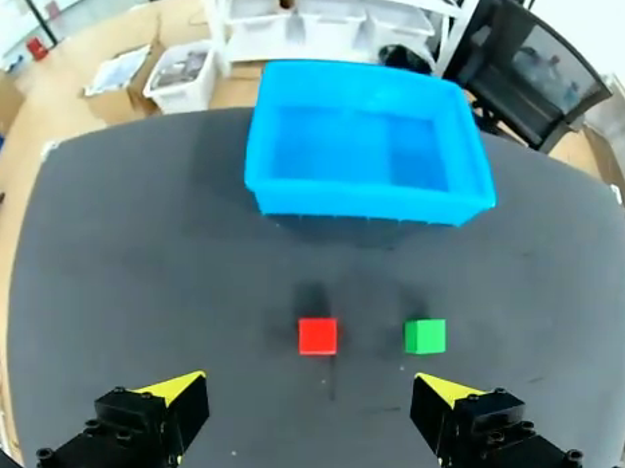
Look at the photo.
Operator: Looking at the red cube at (317, 337), how wide is it, in cm? Format: JSON
Robot: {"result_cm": 3.2}
Operator: Identify the one closer to the camera: the green cube at (427, 337) or the box. Format: JSON
Robot: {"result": "green cube"}
